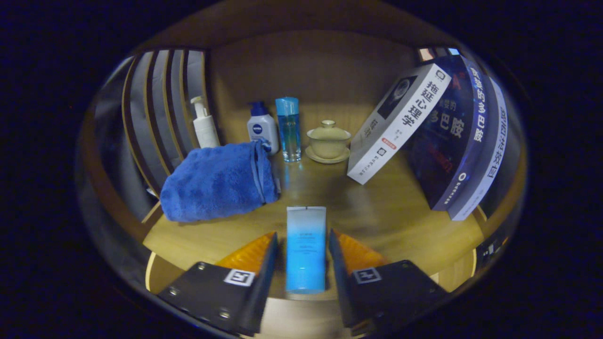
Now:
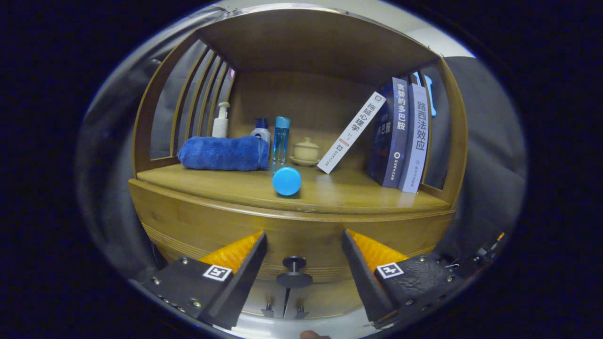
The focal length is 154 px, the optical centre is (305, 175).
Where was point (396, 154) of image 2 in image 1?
[462, 175]
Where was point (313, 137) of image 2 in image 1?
[334, 115]
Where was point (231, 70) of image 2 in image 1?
[198, 52]
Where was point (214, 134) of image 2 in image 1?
[201, 142]
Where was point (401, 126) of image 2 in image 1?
[479, 136]
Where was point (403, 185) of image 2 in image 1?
[455, 213]
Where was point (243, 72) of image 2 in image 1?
[215, 48]
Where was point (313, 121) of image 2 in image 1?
[332, 92]
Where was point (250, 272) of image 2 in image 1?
on the gripper
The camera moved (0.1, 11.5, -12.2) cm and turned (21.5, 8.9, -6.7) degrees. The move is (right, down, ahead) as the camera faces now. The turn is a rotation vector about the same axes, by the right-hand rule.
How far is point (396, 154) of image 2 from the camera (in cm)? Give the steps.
Same point in image 1: (462, 175)
Lens distortion: too large to triangulate
Estimated depth ≈ 25.2 cm
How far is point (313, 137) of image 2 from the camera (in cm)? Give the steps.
Same point in image 1: (334, 115)
Lens distortion: too large to triangulate
Estimated depth ≈ 47.2 cm
